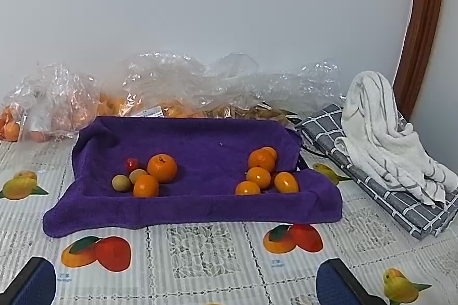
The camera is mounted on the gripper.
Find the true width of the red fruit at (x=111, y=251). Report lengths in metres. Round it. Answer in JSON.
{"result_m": 0.04}
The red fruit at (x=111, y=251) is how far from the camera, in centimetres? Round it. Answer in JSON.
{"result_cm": 36}
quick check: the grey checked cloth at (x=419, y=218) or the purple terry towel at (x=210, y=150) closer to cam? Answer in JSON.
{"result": "grey checked cloth"}
